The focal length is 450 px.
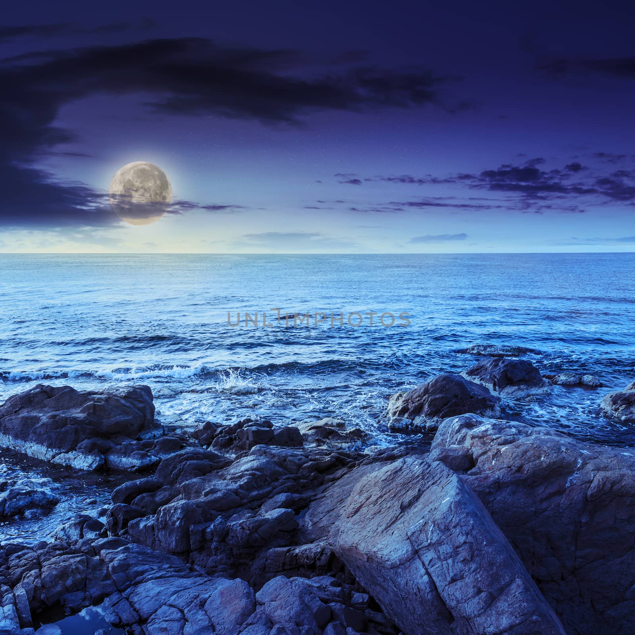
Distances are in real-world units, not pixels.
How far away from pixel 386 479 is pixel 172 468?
8635 mm

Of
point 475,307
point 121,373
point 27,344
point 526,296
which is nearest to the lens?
point 121,373

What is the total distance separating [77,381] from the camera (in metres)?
27.8

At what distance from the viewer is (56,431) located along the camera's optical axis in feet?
60.0

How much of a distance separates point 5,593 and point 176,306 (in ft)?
167

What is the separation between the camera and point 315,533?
35.8ft

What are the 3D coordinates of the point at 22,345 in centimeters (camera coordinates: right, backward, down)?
(-2433, -3678, 234)

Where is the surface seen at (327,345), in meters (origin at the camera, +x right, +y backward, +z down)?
(0.79, -36.50, 2.29)

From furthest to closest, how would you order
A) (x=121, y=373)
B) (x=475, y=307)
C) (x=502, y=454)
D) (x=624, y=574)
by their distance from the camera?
(x=475, y=307)
(x=121, y=373)
(x=502, y=454)
(x=624, y=574)

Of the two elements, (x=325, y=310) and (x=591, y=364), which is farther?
(x=325, y=310)

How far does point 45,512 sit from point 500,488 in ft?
44.1

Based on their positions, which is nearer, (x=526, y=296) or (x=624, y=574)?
(x=624, y=574)

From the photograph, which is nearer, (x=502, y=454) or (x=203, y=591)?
(x=203, y=591)

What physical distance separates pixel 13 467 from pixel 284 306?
44120 millimetres

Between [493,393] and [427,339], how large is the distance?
45.4ft

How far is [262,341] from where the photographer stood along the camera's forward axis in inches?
1502

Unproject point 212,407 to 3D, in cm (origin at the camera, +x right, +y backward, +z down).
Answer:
(-551, -2338, 472)

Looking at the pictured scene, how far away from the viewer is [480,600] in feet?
21.7

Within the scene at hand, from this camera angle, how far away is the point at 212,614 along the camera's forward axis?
26.7ft

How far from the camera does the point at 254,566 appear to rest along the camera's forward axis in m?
10.4

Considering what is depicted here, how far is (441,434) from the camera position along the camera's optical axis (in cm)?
1357

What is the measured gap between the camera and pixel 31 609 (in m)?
9.26

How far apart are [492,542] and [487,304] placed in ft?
179
